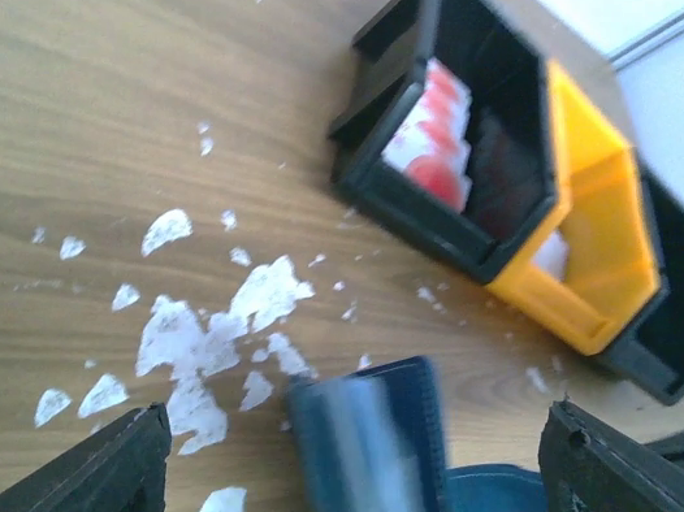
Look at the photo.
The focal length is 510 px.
- If a spotlight crossed the photo starting at the right edge, would it light the black tray box @ (x=507, y=69) after or before lighting the centre?
= before
- If arms enter from the left and right edges of the photo and the nearer arm always does the grasp, should the right arm take the black tray box @ (x=507, y=69)?
= yes
